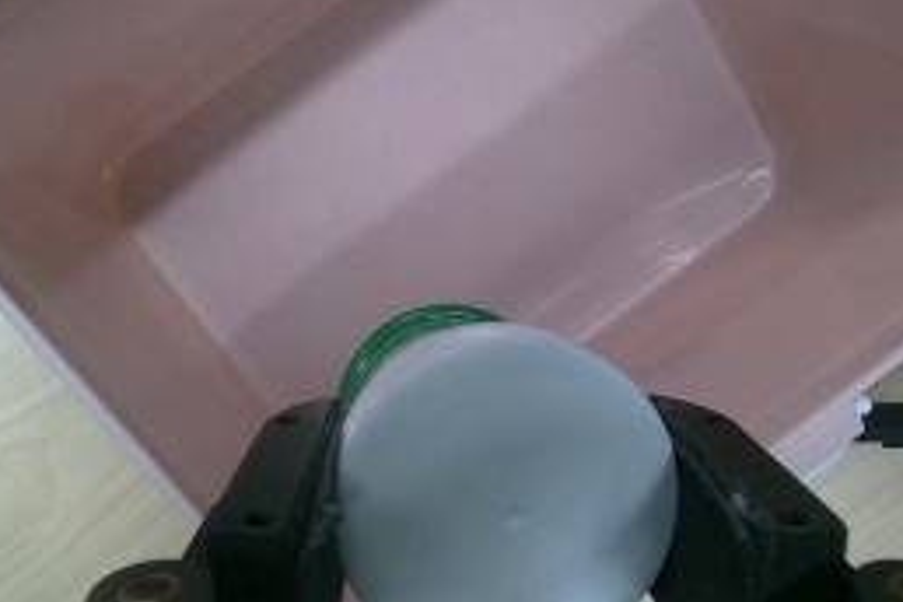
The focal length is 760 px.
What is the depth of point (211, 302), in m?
0.257
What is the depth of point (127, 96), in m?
0.231
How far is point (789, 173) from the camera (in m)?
0.273
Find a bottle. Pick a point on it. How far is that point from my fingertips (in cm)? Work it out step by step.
Where the fingertips would meet: pixel (485, 460), depth ≈ 11.4 cm
Bottle: pixel (502, 495), depth ≈ 8.9 cm
Forward = object depth − fingertip depth = 8.9 − 11.4 = -2.5 cm
Right of the fingertips ≈ 0.0 cm
Down from the fingertips ≈ 0.3 cm
Total distance = √(forward² + right² + down²) = √((-2.5)² + 0.0² + 0.3²) = 2.5 cm
